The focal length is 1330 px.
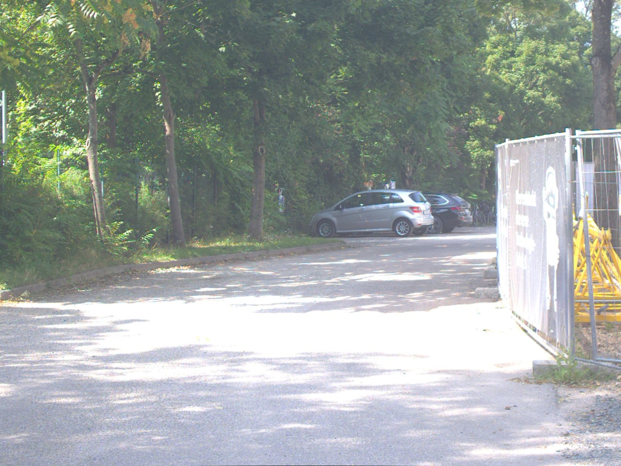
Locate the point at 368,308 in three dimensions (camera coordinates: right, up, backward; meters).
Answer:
(0.73, -0.95, -16.84)

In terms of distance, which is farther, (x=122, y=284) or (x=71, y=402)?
(x=122, y=284)

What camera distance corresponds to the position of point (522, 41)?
6792cm

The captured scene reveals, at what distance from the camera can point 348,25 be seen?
29.0 meters

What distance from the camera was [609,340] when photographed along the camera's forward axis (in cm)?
1303

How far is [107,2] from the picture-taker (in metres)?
17.3

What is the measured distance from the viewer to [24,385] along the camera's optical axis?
10.6 metres

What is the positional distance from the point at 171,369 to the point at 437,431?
12.0 feet

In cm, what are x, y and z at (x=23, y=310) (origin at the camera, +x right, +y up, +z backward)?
(-361, -97, -1671)

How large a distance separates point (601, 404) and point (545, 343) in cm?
370

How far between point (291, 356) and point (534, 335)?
9.65 feet

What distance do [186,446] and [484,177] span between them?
61.5 metres

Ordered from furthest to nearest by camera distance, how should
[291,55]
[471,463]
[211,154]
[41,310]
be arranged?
[211,154]
[291,55]
[41,310]
[471,463]

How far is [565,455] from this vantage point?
25.3 ft

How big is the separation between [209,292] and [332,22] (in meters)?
10.8

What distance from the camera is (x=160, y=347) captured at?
13168 millimetres

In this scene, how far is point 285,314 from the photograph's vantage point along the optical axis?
16.4 m

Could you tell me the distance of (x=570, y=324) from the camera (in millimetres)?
11115

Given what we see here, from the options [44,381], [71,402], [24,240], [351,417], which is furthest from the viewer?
[24,240]

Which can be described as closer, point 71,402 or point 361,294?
point 71,402

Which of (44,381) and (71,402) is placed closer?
(71,402)

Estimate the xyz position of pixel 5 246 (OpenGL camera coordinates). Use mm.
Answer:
(-4577, -199, -19914)

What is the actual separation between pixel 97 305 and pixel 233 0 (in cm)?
715
